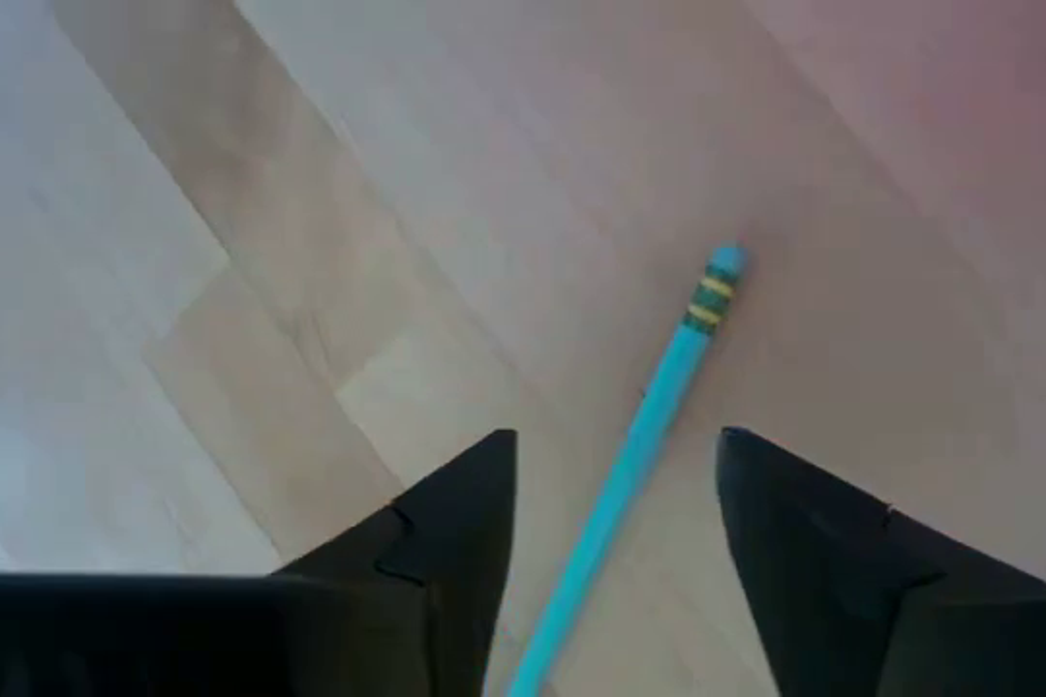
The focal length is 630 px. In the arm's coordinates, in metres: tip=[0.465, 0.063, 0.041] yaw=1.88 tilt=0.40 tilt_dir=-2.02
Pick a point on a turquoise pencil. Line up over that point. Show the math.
Turquoise pencil: pixel (638, 436)
Going straight down, the gripper lands at: (650, 423)
Gap right in the image ≈ -0.003 m
Gap up in the image ≈ -0.003 m
Image right, in the arm's axes = (cos(yaw), sin(yaw)) = (cos(1.88), sin(1.88)) = (-0.304, 0.953)
Image up, in the arm's axes = (-sin(yaw), cos(yaw)) = (-0.953, -0.304)
Move = gap right × image right + gap up × image up = -0.003 × (-0.304, 0.953) + (-0.003) × (-0.953, -0.304) = (0.004, -0.002) m
New position = tip + move = (0.465, 0.063) + (0.004, -0.002) = (0.469, 0.061) m
Length of the move = √(0.004² + (-0.002)²) = 0.004 m
Lined up before the move (within 0.02 m)? 0.004 < 0.02, so yes
